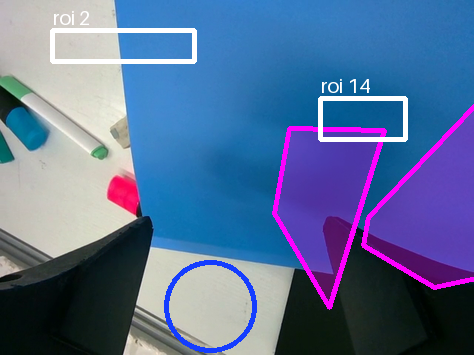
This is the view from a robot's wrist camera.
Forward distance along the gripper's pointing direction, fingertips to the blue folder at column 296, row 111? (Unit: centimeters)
6.3
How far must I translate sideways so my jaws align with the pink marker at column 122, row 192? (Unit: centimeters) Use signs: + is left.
9.7
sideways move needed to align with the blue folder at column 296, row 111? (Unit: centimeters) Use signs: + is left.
-3.6
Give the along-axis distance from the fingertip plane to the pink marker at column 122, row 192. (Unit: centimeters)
7.4
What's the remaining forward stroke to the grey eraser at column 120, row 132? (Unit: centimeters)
10.1
